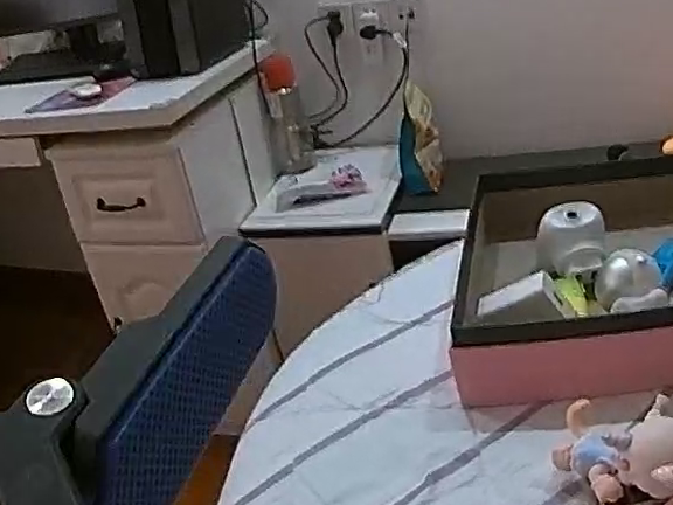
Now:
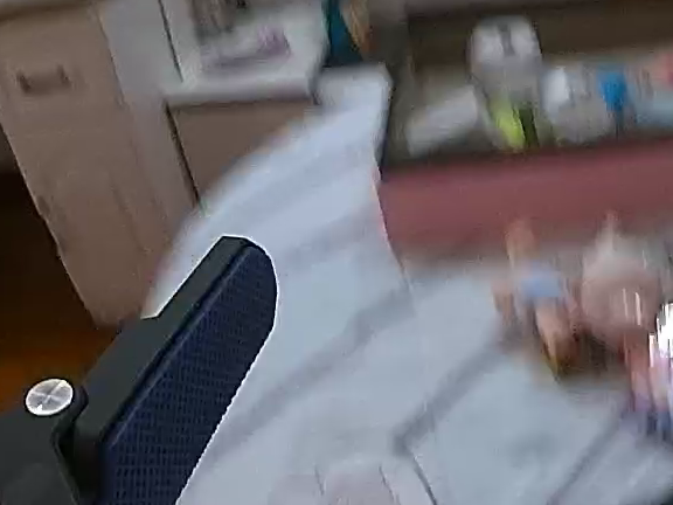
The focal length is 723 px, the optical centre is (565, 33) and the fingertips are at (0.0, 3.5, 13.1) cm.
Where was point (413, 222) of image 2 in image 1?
[483, 390]
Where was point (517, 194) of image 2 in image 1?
[577, 363]
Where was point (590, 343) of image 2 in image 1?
[636, 500]
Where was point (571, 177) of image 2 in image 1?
[628, 344]
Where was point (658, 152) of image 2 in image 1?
out of view
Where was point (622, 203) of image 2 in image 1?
[672, 377]
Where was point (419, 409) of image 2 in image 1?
out of view
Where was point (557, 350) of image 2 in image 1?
out of view
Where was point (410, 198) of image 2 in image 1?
[480, 363]
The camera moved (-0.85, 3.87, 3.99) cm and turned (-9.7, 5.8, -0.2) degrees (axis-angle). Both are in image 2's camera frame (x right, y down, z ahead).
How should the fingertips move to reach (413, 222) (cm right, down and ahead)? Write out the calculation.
Match in image 1: (483, 390)
Lens distortion: too large to triangulate
Estimated depth ≈ 37.8 cm
Right of the camera ≈ -8.3 cm
Down from the camera ≈ 10.3 cm
From the fingertips = (right, down, depth) - fingertips = (-8.3, 10.3, 37.8) - (0.0, 3.5, 13.1) = (-8.3, 6.8, 24.7) cm
Between the fingers? no
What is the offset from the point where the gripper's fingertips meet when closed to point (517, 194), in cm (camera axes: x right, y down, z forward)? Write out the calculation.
Match in image 1: (577, 363)
Lens distortion: too large to triangulate
Estimated depth ≈ 38.1 cm
Right of the camera ≈ -2.6 cm
Down from the camera ≈ 8.7 cm
From the fingertips = (right, down, depth) - fingertips = (-2.6, 8.7, 38.1) - (0.0, 3.5, 13.1) = (-2.6, 5.2, 25.0) cm
Between the fingers? no
